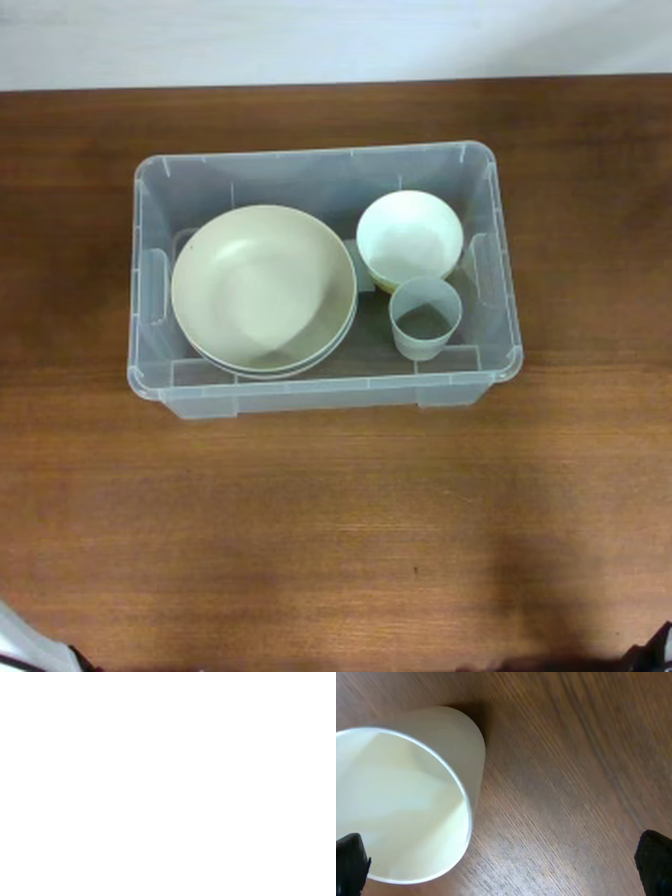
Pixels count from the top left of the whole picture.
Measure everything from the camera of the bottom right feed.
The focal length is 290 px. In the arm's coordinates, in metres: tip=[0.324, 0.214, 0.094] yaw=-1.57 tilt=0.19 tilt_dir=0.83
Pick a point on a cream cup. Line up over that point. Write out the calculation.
Cream cup: pixel (390, 803)
Going straight down, the gripper lands at: (524, 749)
Error right in the image: about -0.071 m
Error up in the image: about -0.020 m
Image right, in the arm's axes = (cos(yaw), sin(yaw)) = (cos(-1.57), sin(-1.57)) = (0.001, -1.000)
Image up, in the arm's axes = (-sin(yaw), cos(yaw)) = (1.000, 0.001)
Move = error right * image right + error up * image up = -0.071 * (0.001, -1.000) + (-0.020) * (1.000, 0.001) = (-0.020, 0.071) m
New position = tip + move = (0.324, 0.214) + (-0.020, 0.071) = (0.304, 0.285) m
Distance to move = sqrt((-0.020)^2 + 0.071^2) = 0.074 m
Lined up before the move (within 0.02 m)? 0.074 >= 0.02, so no
